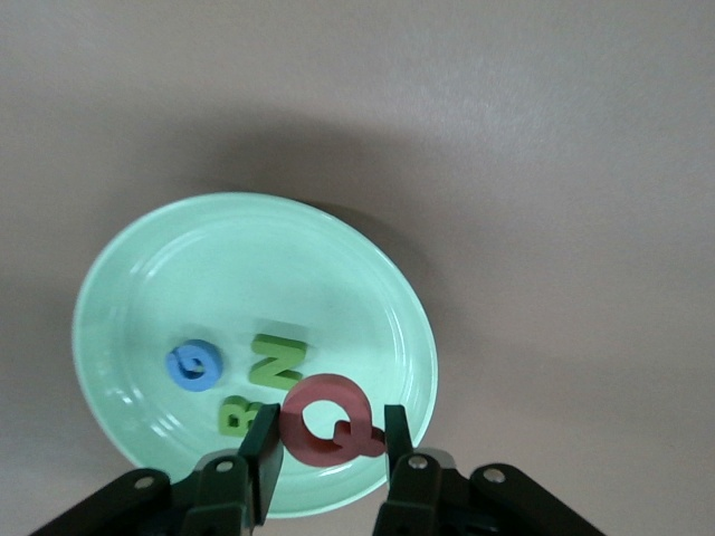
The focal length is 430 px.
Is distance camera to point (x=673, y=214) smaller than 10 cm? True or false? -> false
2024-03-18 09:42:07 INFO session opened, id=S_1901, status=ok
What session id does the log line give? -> S_1901
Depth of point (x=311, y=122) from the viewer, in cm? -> about 21.6 cm
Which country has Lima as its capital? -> Peru
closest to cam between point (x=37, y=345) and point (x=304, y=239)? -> point (x=304, y=239)
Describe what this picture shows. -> A black two-fingered gripper holds a reddish letter Q above a pale green plate with a few other colourful letters on it, all on a plain greyish surface.
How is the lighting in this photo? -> The lighting is soft and somewhat dim, with blurry shadows on the surface and a few shiny highlights.
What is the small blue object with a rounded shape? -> It is a blue toy letter that looks like a G or a Q.
